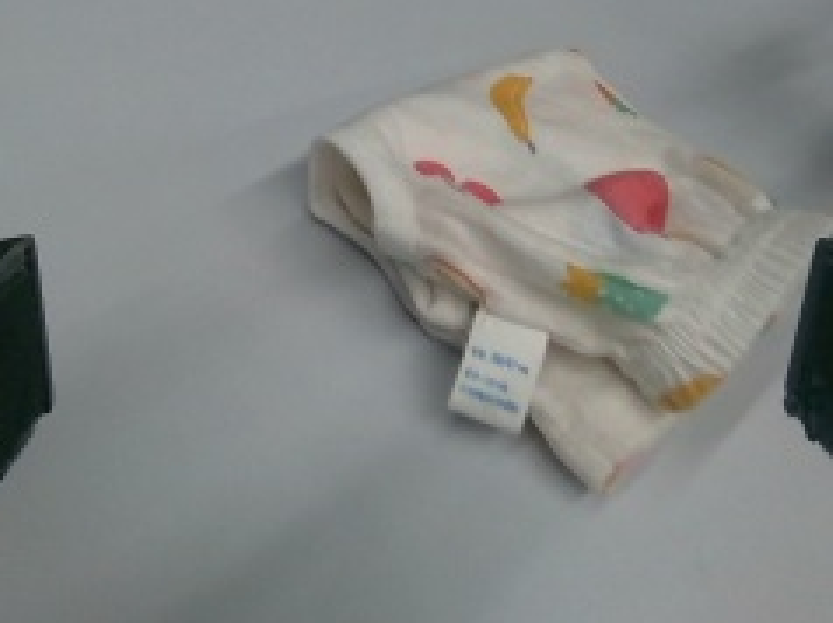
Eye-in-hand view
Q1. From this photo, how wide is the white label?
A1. 0.019 metres

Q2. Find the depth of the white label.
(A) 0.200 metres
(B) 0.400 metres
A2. (A)

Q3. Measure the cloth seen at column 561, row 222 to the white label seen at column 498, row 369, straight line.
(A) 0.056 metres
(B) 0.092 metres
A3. (A)

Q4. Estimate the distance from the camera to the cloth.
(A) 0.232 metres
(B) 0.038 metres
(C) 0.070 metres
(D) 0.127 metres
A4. (A)

